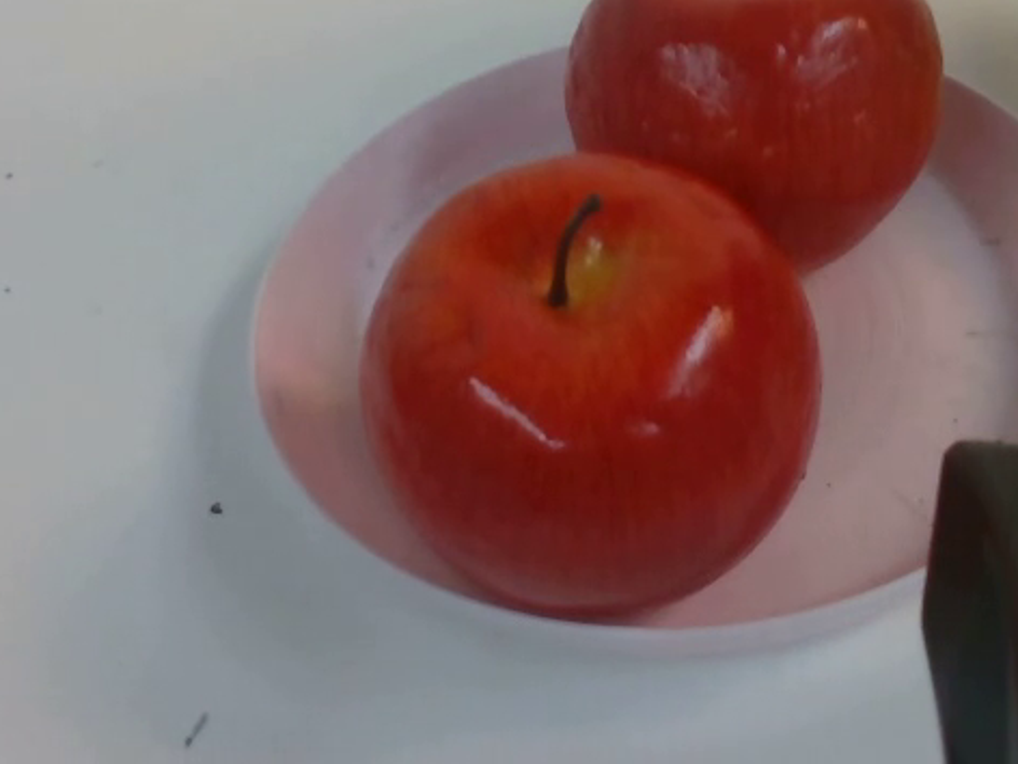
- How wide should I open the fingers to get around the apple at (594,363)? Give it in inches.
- A grasp on the apple at (594,363) requires a jaw opening of about 3.2 in.
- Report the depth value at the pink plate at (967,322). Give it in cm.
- The pink plate at (967,322) has a depth from the camera of 28.9 cm.
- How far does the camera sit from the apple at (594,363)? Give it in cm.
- From the viewpoint of this photo, the apple at (594,363) is 20.8 cm away.
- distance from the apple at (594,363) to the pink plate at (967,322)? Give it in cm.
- The distance separating the apple at (594,363) and the pink plate at (967,322) is roughly 11.8 cm.
